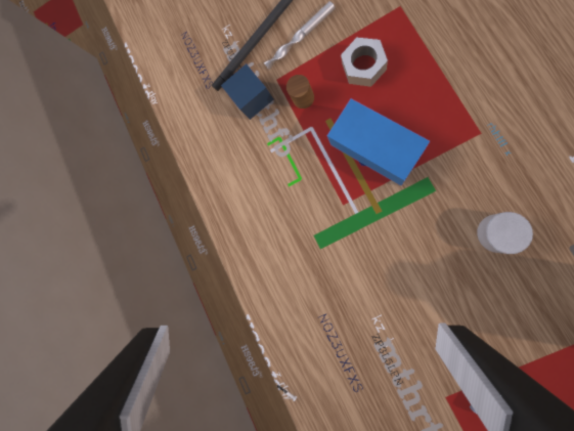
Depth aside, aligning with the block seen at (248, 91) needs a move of 3 cm to the left and 7 cm up.
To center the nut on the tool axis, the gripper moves 8 cm to the right and 11 cm up.
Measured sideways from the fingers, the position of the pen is 2 cm to the left.
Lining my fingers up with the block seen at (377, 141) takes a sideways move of 9 cm to the right.
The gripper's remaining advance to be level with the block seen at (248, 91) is 30 cm.
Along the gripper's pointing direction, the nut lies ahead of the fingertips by 31 cm.
